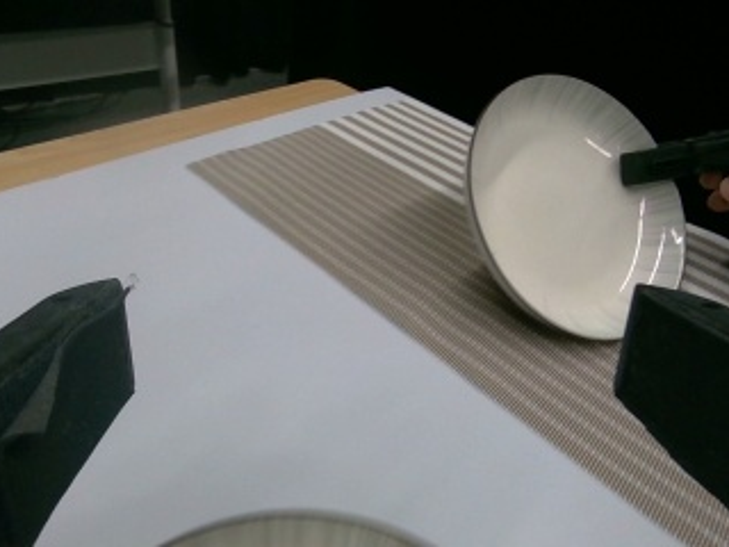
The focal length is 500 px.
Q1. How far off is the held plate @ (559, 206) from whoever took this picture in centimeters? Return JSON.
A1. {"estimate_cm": 35.4}

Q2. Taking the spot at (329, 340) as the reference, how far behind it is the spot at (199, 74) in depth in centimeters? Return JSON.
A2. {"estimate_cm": 136.1}

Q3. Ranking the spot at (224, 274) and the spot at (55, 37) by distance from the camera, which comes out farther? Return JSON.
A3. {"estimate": "spot at (55, 37)"}

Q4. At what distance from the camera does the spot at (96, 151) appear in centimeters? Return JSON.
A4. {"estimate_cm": 41.9}

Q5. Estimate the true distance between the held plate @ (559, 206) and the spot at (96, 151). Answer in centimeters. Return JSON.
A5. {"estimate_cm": 38.2}

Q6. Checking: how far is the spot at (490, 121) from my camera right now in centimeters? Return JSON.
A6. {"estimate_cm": 33.1}

